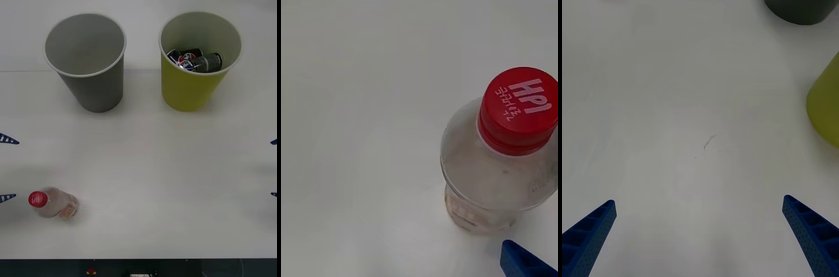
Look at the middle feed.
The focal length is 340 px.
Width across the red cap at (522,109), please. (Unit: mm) To grasp the red cap at (522,109), the gripper must open about 29 mm.
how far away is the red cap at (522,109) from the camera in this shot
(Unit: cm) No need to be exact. In this image, the depth of the red cap at (522,109) is roughly 13 cm.
